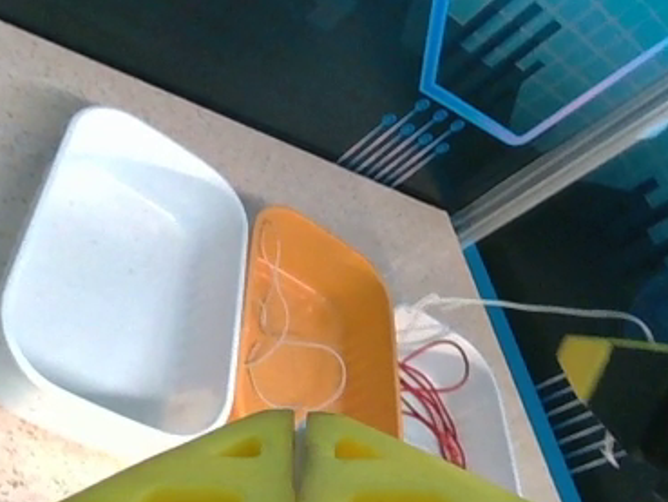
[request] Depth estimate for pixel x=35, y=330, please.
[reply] 45.3cm.
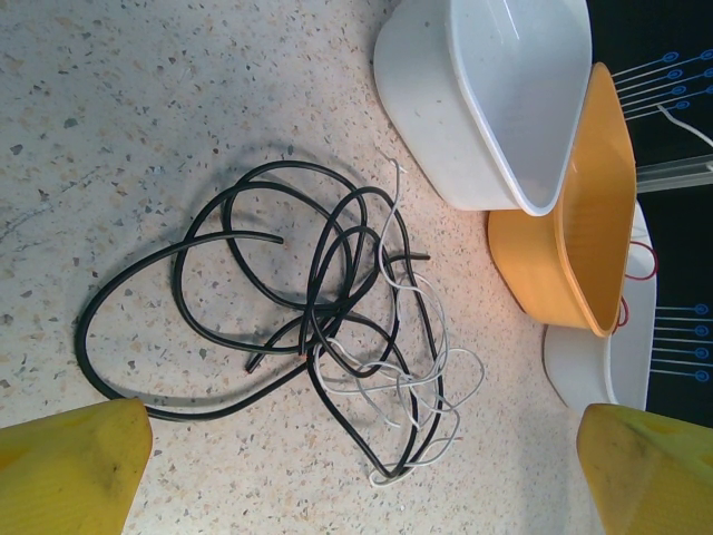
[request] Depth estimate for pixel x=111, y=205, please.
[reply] 15.5cm.
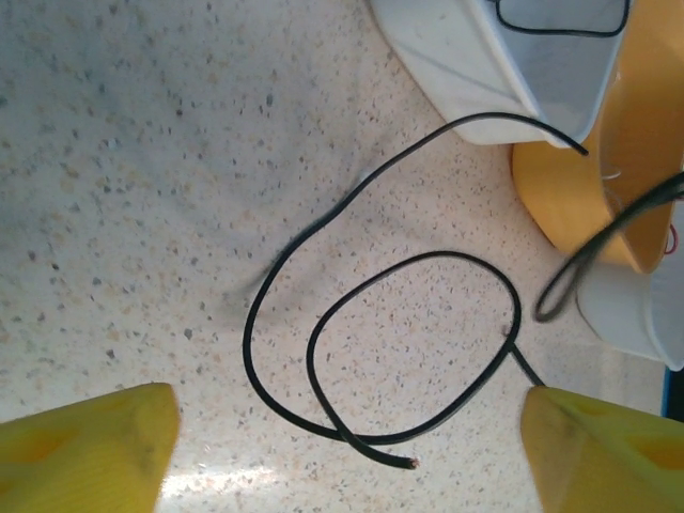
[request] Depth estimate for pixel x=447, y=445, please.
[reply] 27.4cm.
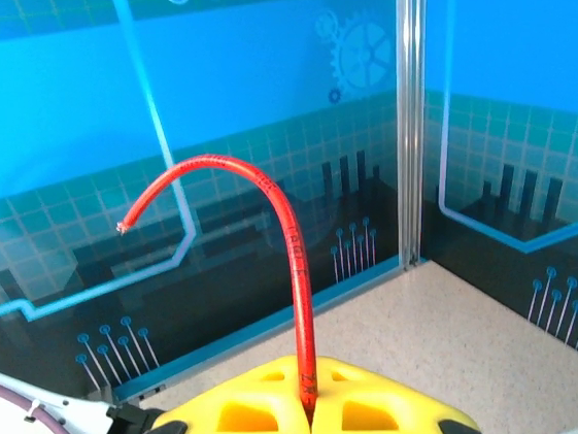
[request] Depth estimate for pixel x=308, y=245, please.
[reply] 86.8cm.
